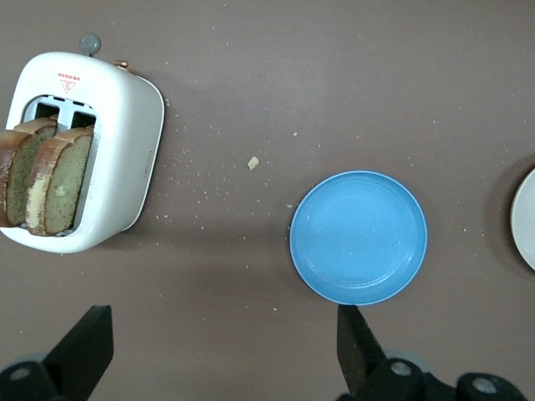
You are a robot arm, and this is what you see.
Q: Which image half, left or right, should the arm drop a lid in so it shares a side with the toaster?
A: left
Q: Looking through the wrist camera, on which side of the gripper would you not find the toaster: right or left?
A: right
